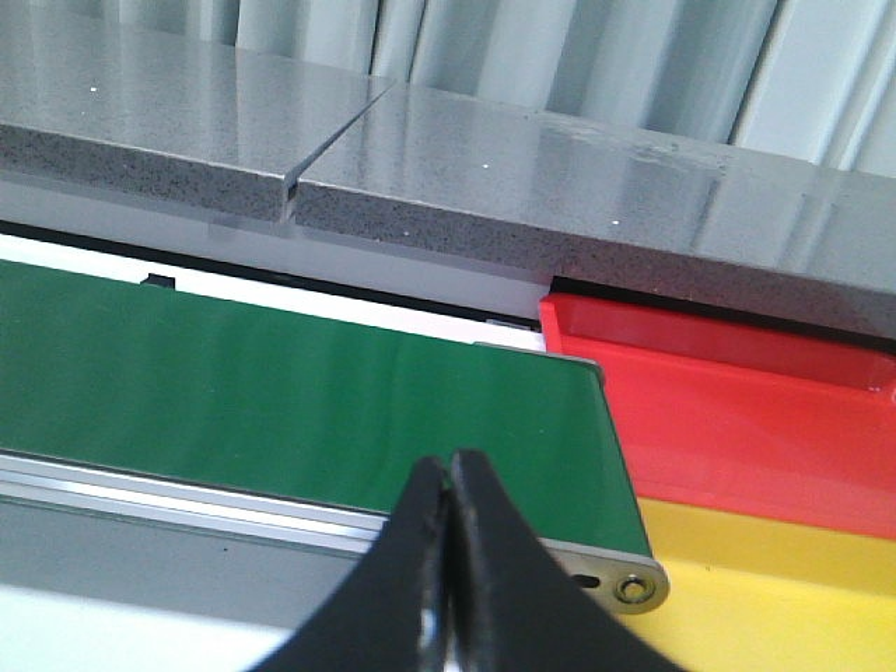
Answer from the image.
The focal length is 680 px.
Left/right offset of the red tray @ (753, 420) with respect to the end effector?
right: 22.1 centimetres
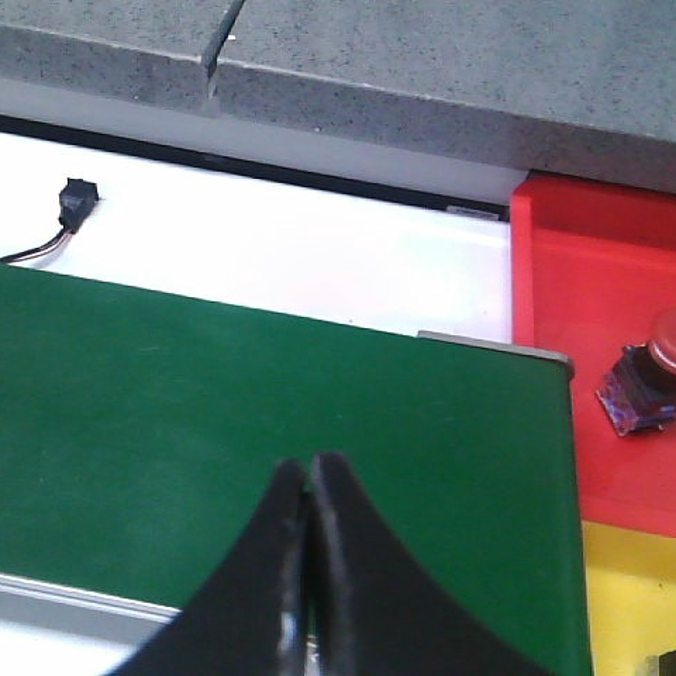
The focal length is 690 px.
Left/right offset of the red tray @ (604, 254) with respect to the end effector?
right: 20.5 centimetres
